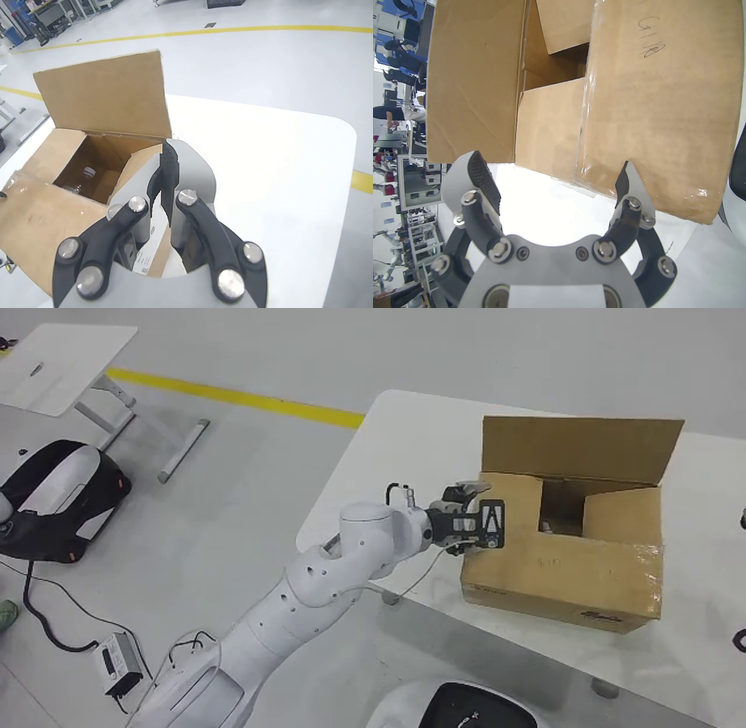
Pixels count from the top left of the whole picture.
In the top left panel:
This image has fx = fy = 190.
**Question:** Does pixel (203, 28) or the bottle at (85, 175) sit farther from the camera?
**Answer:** That would be pixel (203, 28).

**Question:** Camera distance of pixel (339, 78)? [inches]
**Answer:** About 52 inches.

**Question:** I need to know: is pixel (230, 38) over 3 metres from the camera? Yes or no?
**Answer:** no

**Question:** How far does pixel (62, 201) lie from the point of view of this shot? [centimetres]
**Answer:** That's 26 centimetres.

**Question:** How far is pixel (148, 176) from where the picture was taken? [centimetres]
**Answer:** Estimated at 11 centimetres.

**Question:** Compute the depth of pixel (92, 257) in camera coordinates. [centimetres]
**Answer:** Looks like 6 centimetres.

